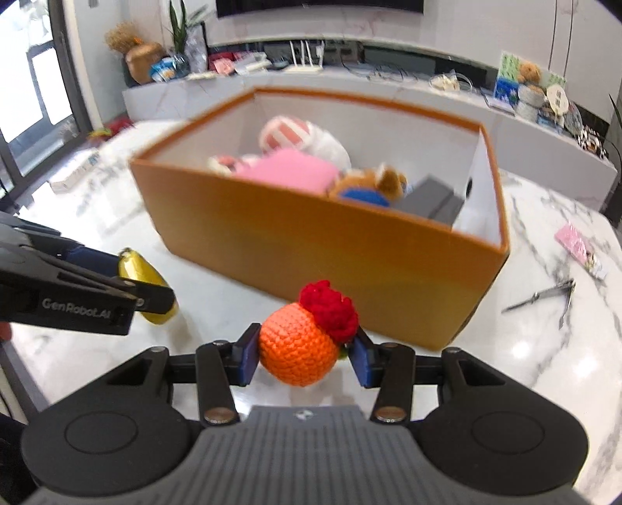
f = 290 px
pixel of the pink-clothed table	Can't see any pink-clothed table.
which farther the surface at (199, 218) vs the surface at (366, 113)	The surface at (366, 113).
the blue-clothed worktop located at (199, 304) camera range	Not in frame.
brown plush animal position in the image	(373, 183)
